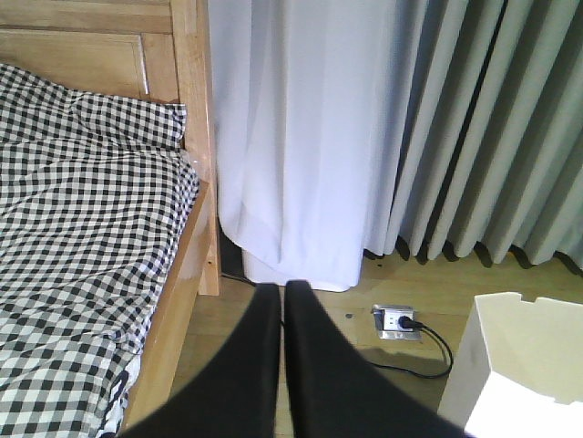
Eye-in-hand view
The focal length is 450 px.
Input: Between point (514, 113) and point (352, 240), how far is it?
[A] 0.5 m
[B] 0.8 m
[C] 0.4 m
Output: A
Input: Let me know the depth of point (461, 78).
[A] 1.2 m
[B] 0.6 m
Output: A
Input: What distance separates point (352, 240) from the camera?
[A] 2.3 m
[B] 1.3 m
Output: B
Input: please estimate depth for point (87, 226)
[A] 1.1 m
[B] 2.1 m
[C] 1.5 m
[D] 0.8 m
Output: D
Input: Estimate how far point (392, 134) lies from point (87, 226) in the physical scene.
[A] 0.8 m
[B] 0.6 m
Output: A
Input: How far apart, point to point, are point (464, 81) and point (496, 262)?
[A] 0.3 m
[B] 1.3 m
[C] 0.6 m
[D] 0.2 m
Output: C
